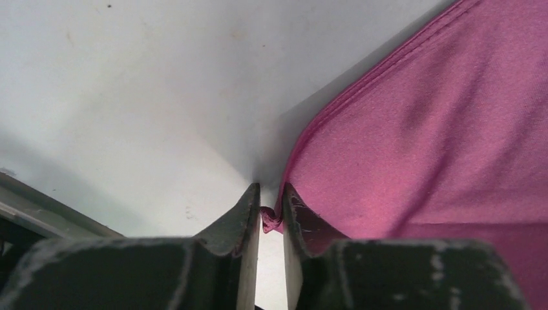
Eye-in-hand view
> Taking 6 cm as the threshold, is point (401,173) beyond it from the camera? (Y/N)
Y
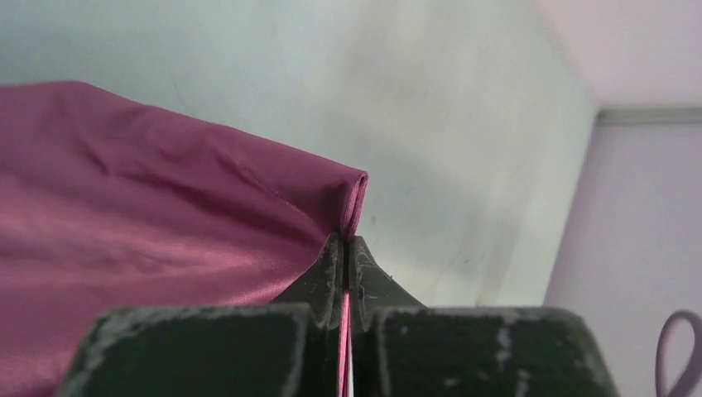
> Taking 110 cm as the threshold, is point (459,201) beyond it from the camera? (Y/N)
N
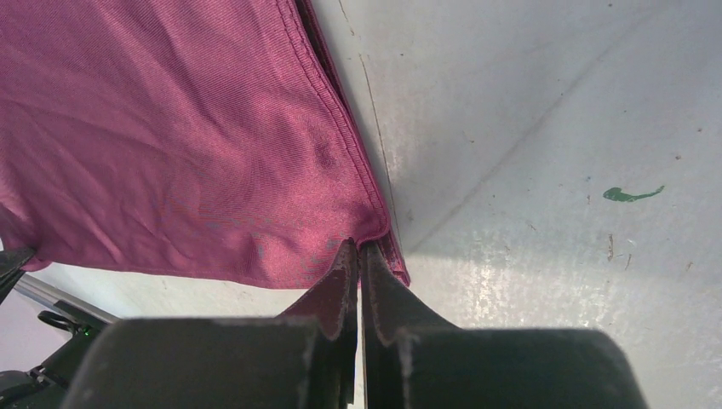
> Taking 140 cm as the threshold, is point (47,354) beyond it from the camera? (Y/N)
N
